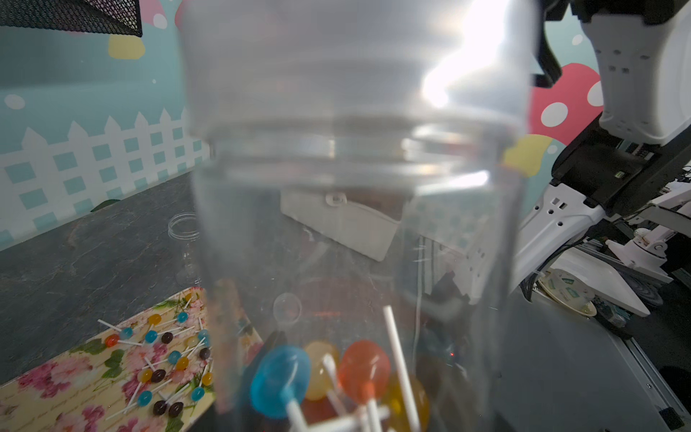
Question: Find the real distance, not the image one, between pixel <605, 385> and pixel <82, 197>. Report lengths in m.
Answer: 1.168 metres

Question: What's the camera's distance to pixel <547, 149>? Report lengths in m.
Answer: 0.588 metres

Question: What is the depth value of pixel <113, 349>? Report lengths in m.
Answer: 0.330 metres

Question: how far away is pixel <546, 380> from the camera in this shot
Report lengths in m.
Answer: 0.480 metres

